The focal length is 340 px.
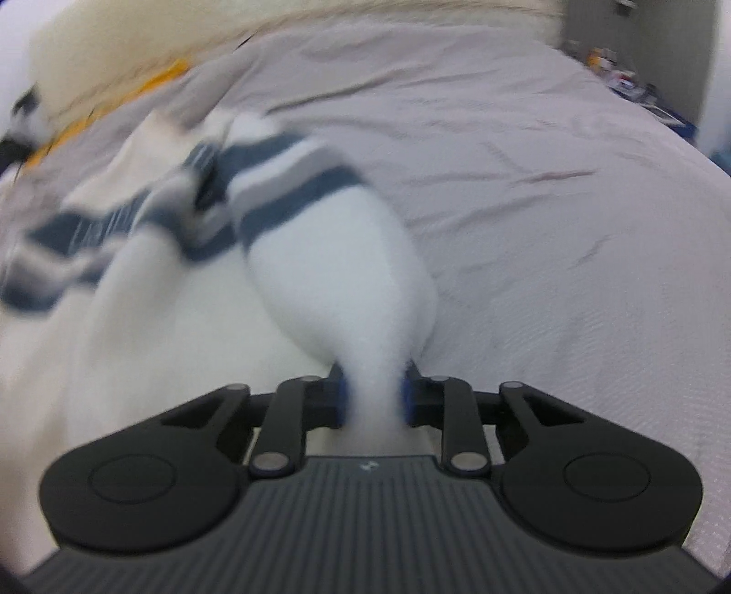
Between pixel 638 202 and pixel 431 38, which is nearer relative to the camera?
pixel 638 202

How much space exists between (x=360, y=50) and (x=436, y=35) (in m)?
0.175

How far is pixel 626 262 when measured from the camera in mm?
238

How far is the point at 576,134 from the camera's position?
41.6 cm

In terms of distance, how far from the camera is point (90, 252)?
0.298m

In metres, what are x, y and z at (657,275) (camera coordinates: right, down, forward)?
(0.258, 0.002, 0.221)

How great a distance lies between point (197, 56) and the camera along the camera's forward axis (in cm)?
72.6

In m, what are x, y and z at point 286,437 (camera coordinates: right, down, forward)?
(-0.017, 0.034, 0.063)

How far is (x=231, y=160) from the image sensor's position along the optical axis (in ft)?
1.000

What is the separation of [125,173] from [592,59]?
1.477m

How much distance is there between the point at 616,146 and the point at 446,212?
0.351 meters

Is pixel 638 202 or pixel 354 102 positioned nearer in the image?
pixel 638 202

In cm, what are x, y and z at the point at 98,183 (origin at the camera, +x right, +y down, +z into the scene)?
(-42.1, -14.0, 38.4)

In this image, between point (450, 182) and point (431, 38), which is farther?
point (431, 38)

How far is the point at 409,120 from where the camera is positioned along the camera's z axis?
0.455 meters

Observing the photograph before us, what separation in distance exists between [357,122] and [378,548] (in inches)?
19.59

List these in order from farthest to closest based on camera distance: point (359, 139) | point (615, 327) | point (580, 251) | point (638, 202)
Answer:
point (359, 139), point (638, 202), point (580, 251), point (615, 327)

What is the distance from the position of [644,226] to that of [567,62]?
0.594 metres

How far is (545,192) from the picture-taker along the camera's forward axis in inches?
12.48

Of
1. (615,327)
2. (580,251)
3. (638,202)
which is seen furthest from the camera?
(638,202)

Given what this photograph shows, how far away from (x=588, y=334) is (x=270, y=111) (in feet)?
1.961

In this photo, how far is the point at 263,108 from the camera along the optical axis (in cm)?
55.7

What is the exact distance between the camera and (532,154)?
0.372m
